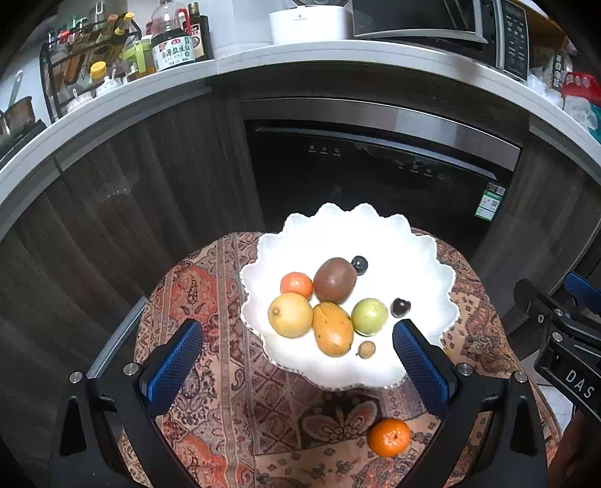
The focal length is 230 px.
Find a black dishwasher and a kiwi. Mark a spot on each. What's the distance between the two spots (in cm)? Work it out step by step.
Black dishwasher: pixel (375, 169), depth ≈ 42.7 cm
Kiwi: pixel (335, 280), depth ≈ 29.9 cm
Offset in the image plane ≈ 23.5 cm
Depth offset = 42.7 - 29.9 = 12.8 cm
Distance = √(offset in the image plane² + depth offset²) = √(23.5² + 12.8²) = 26.8 cm
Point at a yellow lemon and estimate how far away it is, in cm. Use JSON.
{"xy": [290, 314], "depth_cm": 25.5}
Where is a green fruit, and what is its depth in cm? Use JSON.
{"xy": [369, 316], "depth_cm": 26.5}
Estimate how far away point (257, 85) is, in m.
0.391
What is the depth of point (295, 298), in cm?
27.0
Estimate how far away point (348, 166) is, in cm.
45.2
